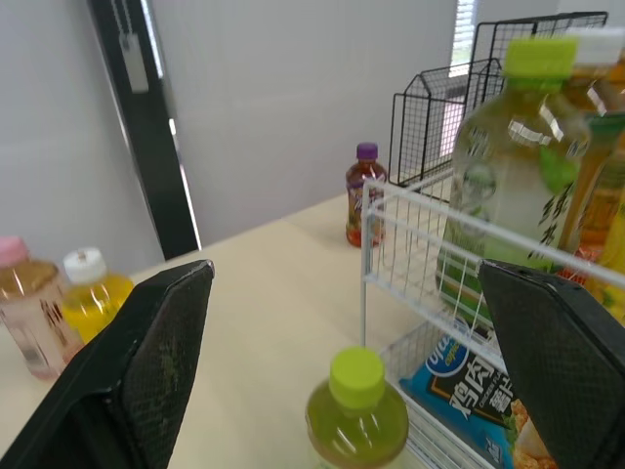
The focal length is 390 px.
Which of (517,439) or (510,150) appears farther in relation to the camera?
(517,439)

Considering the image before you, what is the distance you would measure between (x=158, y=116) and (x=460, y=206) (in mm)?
586

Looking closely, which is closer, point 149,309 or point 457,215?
point 149,309

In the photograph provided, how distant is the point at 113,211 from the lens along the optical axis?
0.68 m

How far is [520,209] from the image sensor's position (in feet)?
0.59

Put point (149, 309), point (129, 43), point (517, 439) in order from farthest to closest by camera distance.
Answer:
point (129, 43), point (517, 439), point (149, 309)

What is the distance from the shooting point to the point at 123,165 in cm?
66.2

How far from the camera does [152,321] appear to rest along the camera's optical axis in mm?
66

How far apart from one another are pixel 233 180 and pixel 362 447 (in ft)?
2.22

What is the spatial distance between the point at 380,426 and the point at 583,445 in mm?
151

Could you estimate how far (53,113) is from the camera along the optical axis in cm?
56.6

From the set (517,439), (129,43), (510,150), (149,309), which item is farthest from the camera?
(129,43)

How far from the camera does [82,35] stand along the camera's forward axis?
55.0cm

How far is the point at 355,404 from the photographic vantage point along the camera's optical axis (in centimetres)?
19.3

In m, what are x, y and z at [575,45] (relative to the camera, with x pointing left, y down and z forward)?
(-0.109, -0.080, 0.161)

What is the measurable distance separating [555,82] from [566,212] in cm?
6.1

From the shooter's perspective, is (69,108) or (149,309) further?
(69,108)

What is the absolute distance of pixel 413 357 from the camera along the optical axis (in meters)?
0.35

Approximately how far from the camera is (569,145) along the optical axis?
0.17 metres

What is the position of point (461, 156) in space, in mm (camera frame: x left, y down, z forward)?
(-74, -40, 194)

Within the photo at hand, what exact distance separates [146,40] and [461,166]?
570mm

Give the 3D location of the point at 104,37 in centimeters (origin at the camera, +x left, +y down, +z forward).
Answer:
(30.0, -28.4, 54.7)

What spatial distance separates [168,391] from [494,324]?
2.98 inches
